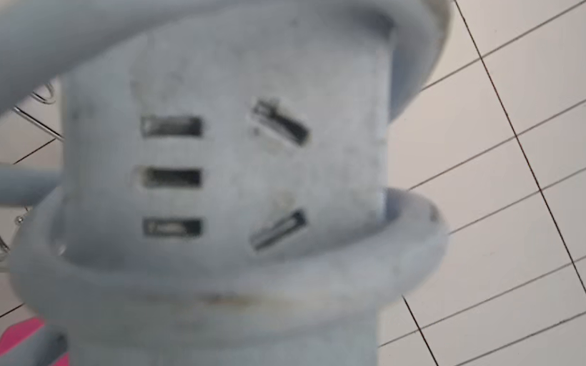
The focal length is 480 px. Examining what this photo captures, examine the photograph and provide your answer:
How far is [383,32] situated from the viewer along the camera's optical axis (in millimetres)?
68

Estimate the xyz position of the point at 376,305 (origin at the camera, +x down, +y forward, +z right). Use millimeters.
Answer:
(16, 74, 11)

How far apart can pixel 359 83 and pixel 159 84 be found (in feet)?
0.093

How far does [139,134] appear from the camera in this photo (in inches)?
2.59

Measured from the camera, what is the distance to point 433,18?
0.072 metres

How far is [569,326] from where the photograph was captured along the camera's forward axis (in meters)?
0.534

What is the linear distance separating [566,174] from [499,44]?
0.132m

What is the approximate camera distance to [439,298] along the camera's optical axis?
1.720 ft

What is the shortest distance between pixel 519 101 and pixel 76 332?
0.484m

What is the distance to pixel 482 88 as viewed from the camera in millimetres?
475

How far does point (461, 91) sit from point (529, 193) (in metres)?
0.113

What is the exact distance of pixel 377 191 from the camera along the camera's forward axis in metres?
0.073

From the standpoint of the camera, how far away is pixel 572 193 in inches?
19.77

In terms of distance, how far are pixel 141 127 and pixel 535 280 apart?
53.0cm

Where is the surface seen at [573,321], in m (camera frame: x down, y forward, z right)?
(0.122, 0.533, 0.267)

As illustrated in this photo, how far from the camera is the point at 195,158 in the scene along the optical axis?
0.068m

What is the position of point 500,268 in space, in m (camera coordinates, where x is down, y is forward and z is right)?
(0.075, 0.519, 0.197)
